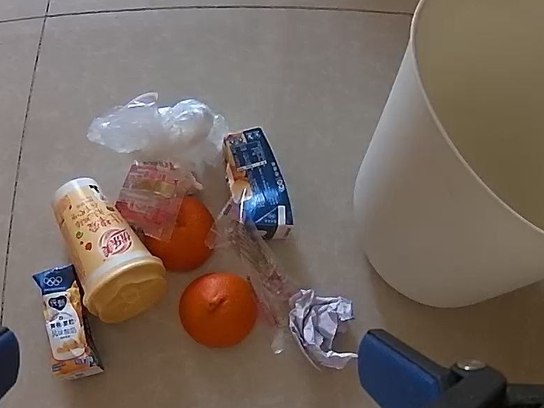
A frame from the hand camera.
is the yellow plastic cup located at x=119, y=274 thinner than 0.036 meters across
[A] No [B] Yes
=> A
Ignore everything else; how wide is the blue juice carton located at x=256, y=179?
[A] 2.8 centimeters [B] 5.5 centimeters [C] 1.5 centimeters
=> B
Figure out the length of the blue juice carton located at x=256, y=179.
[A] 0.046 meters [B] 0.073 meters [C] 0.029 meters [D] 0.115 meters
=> D
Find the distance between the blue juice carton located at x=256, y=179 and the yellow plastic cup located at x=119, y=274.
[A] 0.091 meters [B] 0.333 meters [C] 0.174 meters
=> C
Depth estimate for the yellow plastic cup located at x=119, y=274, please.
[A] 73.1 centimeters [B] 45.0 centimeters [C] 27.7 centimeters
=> B
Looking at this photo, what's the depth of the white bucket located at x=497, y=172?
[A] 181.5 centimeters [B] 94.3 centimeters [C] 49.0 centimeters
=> C
